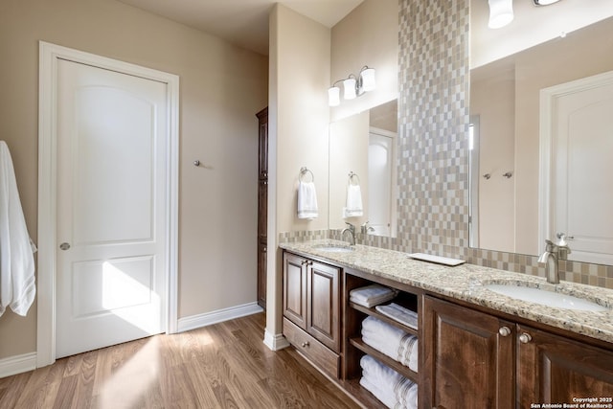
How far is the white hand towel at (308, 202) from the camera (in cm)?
238.9
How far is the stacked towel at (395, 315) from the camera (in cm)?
147.5
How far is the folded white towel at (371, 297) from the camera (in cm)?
165.4
